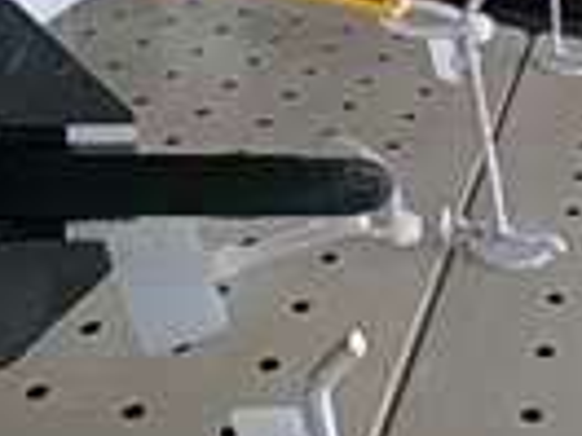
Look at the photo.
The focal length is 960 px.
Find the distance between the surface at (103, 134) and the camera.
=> Estimated at 15.7 cm.
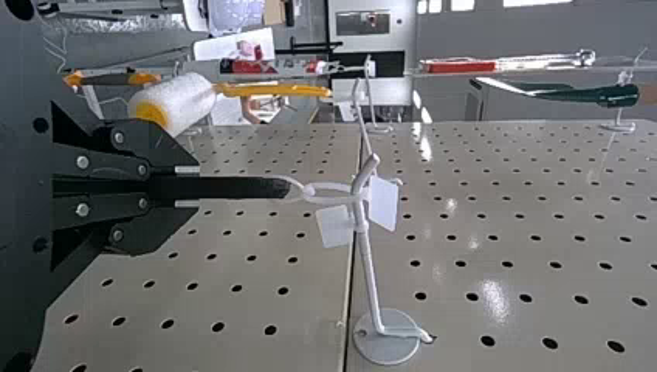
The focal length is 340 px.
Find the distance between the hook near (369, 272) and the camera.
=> Estimated at 14.8 cm.
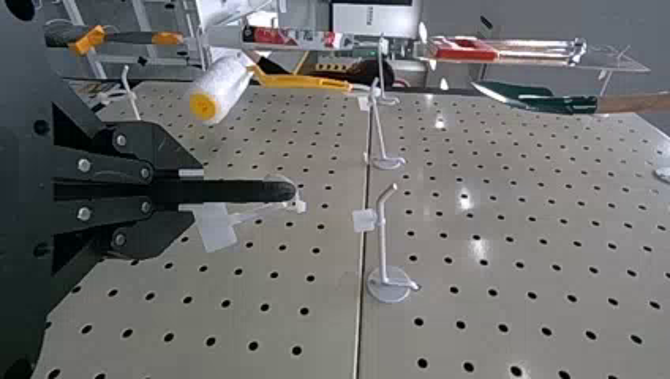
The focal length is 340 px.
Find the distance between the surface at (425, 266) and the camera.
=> Estimated at 28.1 cm.
